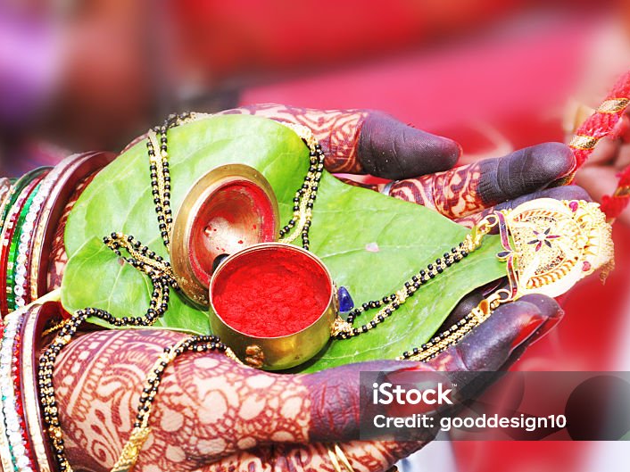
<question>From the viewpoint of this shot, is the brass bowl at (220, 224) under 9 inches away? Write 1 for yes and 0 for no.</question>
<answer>0</answer>
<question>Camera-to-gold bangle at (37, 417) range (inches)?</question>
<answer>about 13.7 inches</answer>
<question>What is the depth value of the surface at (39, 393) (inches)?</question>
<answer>about 13.8 inches</answer>
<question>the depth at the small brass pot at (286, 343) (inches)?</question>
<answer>about 13.9 inches</answer>
